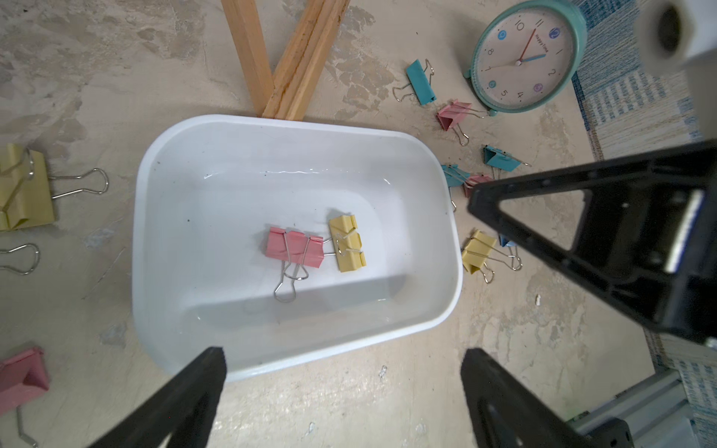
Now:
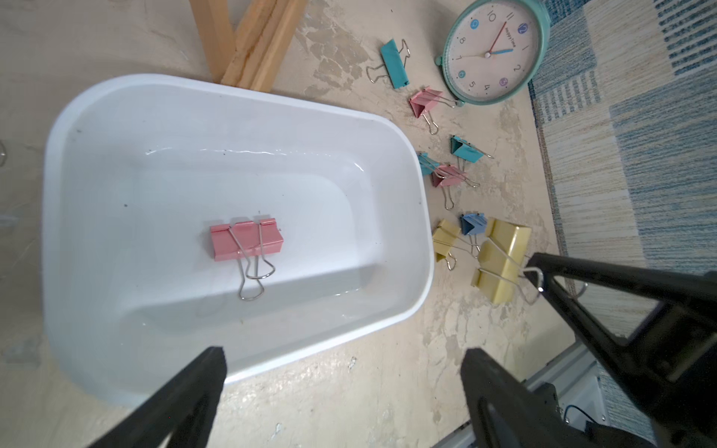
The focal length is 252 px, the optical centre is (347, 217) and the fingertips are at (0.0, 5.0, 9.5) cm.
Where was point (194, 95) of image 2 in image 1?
[240, 128]
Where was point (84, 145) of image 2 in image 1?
[161, 173]
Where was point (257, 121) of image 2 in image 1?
[292, 146]
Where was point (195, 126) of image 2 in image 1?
[242, 153]
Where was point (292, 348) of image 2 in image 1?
[318, 347]
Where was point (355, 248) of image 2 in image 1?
[384, 259]
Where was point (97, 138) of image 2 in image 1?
[170, 167]
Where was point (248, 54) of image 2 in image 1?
[284, 90]
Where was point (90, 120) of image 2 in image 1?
[166, 154]
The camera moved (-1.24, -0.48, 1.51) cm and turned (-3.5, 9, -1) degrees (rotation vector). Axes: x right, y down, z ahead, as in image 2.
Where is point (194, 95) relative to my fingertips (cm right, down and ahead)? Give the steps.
Match in image 1: (240, 128)
Lens distortion: small
With the camera's turn undone = (240, 128) rotated by (3.5, -9, 1) degrees = (188, 99)
Shift in x = 188 - 194 = -6 px, too small to triangulate
Estimated depth ~ 14.9 cm
Right of the camera ~ -9.1 cm
Down from the camera ~ -6.8 cm
Offset = (right, down, depth) - fingertips = (-9.1, -6.8, 14.9) - (0.0, 5.0, 9.5) = (-9.1, -11.8, 5.4) cm
Is that point where the fingertips would close? no
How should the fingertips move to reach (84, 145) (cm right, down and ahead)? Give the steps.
Match in image 1: (161, 173)
Lens distortion: small
With the camera's turn undone = (161, 173) rotated by (3.5, -9, 1) degrees = (89, 145)
Shift in x = 89 - 84 = 5 px, too small to triangulate
Estimated depth ~ 12.4 cm
Right of the camera ~ -13.0 cm
Down from the camera ~ -3.3 cm
Offset = (right, down, depth) - fingertips = (-13.0, -3.3, 12.4) - (0.0, 5.0, 9.5) = (-13.0, -8.3, 2.9) cm
Is that point where the fingertips would close? no
